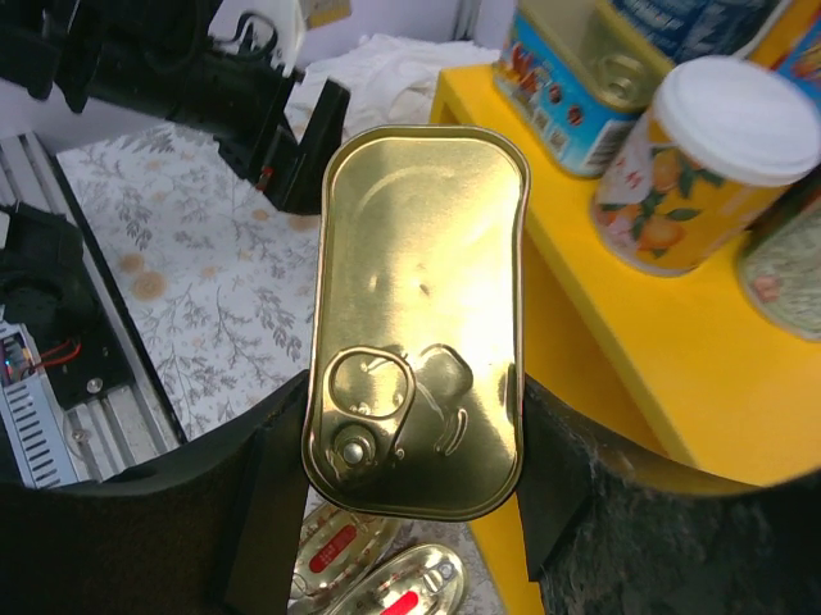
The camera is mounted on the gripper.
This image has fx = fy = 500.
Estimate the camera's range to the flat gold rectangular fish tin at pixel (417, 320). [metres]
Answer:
I'd say 0.125 m.
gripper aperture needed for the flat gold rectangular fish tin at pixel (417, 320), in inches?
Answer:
Somewhere near 2.0 in.
